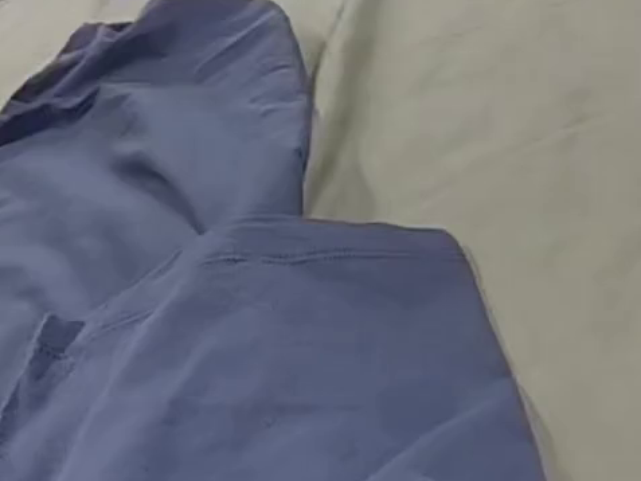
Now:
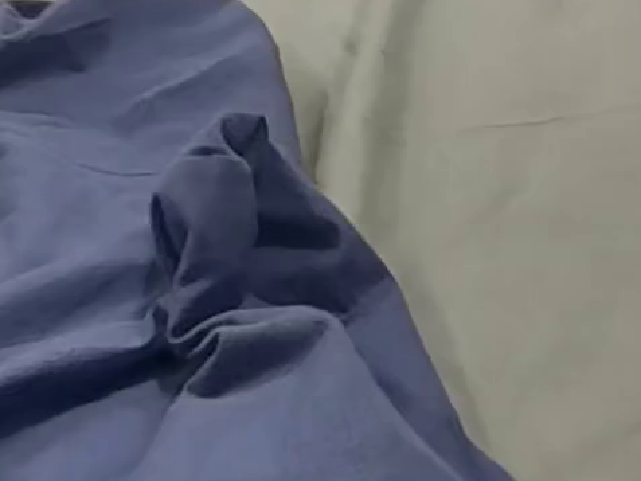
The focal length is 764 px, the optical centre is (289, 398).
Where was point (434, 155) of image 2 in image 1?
[393, 62]
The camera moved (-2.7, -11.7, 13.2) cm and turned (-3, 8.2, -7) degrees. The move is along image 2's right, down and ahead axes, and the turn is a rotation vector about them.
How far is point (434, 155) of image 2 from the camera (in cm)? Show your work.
In image 1: (393, 62)
Lens distortion: too large to triangulate
Depth ~ 26.3 cm
